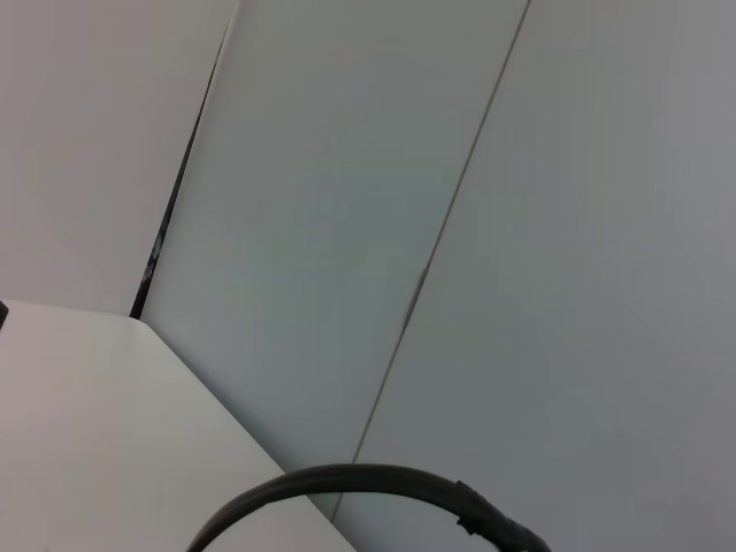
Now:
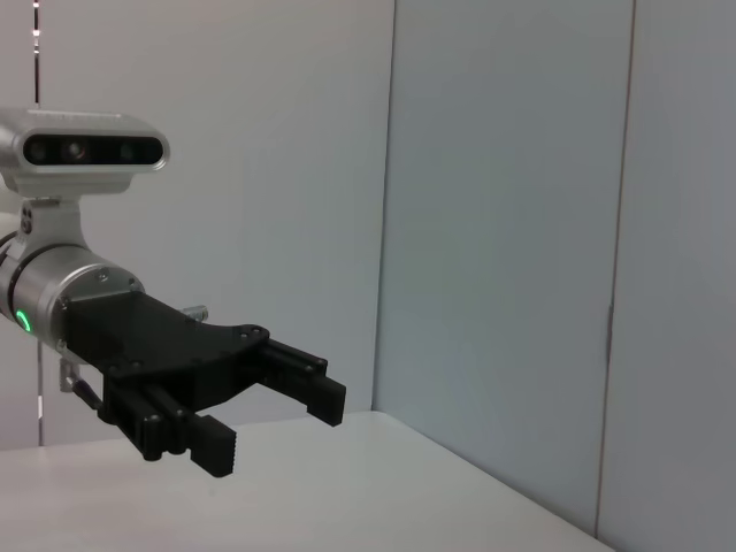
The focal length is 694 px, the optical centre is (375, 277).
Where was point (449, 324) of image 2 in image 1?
[245, 244]
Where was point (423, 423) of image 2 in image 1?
[185, 347]
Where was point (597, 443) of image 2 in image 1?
[364, 417]
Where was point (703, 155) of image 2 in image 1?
[575, 128]
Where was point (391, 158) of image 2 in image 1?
[235, 32]
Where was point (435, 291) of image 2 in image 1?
[241, 202]
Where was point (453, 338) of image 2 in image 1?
[246, 261]
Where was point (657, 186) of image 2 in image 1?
[515, 150]
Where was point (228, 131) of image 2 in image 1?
out of view
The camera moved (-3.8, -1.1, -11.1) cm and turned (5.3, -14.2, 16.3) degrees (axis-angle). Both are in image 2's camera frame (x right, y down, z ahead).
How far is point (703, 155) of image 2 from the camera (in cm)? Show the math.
Same point in image 1: (575, 128)
Lens distortion: small
Corrected for the turn = (575, 128) rotated by (-5.3, 14.2, -16.3) degrees = (724, 102)
Shift in y = 102 - 155 = -53 px
Pixels from centre = 102 - 277 = -175 px
Depth = (focal length * move down - pixels from centre * move ahead) / shift = (694 * (-1.1) - (-175) * (-11.1)) / (-53) = (-763.4 - 1942.5) / (-53) = -2705.9 / (-53) = 51.1 cm
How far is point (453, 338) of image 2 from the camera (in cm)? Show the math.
Same point in image 1: (246, 261)
Lens distortion: small
Corrected for the turn = (246, 261) rotated by (-5.3, 14.2, -16.3) degrees = (427, 337)
Shift in x = 427 - 453 = -26 px
Pixels from centre = 427 - 375 = 52 px
Depth = (focal length * move right - pixels from centre * move ahead) / shift = (694 * (-3.8) - 52 * (-11.1)) / (-26) = (-2637.2 - (-577.2)) / (-26) = -2060 / (-26) = 79.2 cm
